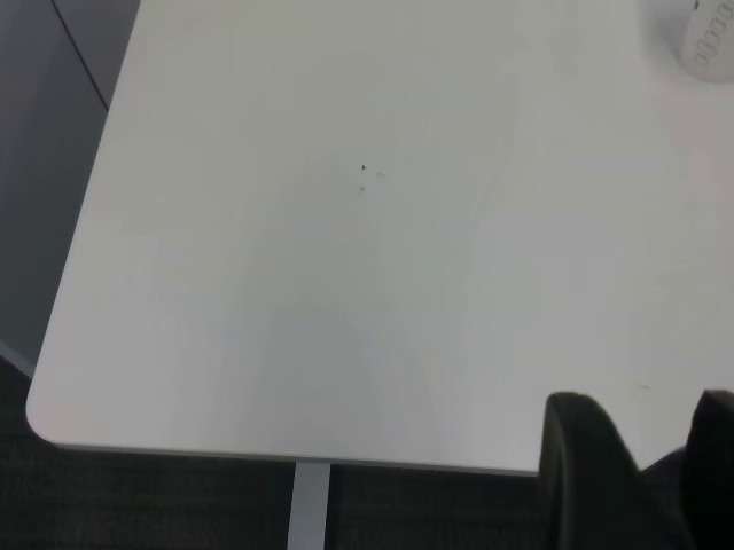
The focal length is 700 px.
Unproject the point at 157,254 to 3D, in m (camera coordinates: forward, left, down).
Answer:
(0.527, 0.162, -0.021)

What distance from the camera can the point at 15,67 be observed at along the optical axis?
2.645 feet

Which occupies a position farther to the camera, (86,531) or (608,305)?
(86,531)

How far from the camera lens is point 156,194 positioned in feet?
1.810

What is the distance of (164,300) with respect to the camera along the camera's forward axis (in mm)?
510

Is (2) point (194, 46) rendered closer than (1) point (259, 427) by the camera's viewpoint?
No

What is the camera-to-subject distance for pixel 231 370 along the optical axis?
486 mm

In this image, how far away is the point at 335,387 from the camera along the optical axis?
0.479 meters

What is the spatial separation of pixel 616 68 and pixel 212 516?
99.7 cm

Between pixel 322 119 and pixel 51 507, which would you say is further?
pixel 51 507

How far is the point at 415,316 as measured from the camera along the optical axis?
501mm

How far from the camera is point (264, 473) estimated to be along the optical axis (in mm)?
1272

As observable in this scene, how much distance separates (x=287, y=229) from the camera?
1.756 feet

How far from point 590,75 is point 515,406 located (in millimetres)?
304

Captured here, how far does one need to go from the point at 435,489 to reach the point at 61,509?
0.660m

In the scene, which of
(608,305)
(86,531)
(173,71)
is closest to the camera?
(608,305)

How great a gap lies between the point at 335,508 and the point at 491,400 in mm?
842

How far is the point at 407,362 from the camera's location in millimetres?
486

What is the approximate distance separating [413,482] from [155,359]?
0.854m

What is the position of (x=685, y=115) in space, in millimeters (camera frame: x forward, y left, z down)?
(582, -254, -138)

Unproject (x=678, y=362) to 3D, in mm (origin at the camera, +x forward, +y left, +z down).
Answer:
(483, -207, 54)

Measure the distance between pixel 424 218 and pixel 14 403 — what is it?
111.0cm

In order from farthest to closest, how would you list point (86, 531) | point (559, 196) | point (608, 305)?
point (86, 531) → point (559, 196) → point (608, 305)
